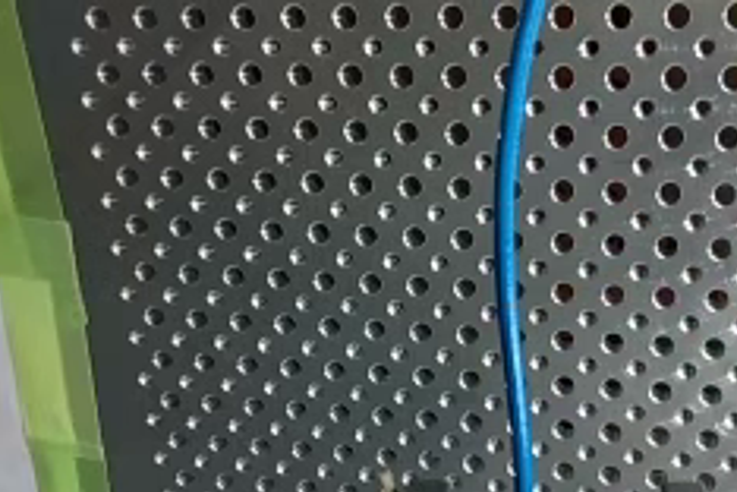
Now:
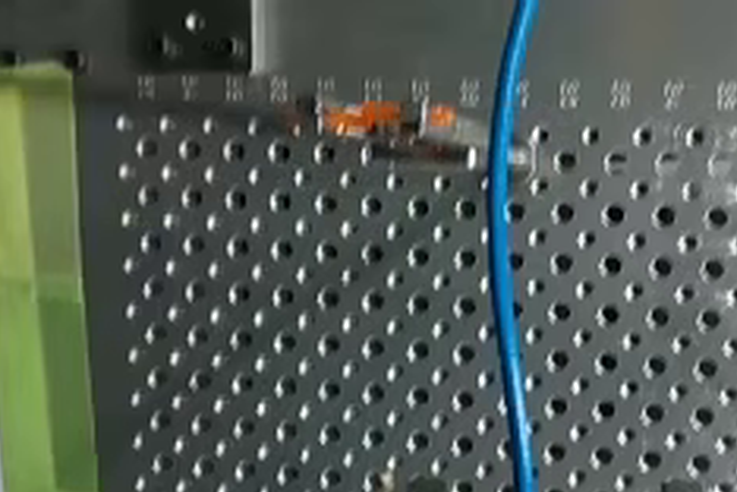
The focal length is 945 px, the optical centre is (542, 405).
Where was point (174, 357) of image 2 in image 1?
[122, 48]
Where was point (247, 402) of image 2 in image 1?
[209, 96]
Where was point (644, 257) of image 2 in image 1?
out of view
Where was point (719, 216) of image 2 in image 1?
out of view
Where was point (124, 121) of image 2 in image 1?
out of view
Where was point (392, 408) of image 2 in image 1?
[373, 92]
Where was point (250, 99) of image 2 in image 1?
out of view
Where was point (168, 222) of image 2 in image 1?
out of view
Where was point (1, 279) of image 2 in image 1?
out of view
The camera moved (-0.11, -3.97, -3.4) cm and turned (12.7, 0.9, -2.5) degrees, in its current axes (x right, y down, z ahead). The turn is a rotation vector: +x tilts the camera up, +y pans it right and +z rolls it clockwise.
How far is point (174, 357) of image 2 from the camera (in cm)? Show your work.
Match in image 1: (122, 48)
Lens distortion: small
Corrected for the turn = (122, 48) rotated by (-12.7, -0.9, 2.5) degrees = (140, 254)
Parallax in y = 254 − 357 = -103 px
Pixels from centre = 254 − 405 = -151 px
Depth = (focal length × move down − pixels from centre × move ahead) / parallax = (945 × (-3.97) − (-151) × (-3.4)) / (-103) = (-3751.65 − 513.4) / (-103) = -4265.05 / (-103) = 41.4 cm
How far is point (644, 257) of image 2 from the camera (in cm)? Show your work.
Match in image 1: out of view, so can't triangulate
Depth by eye ≈ 37.4 cm
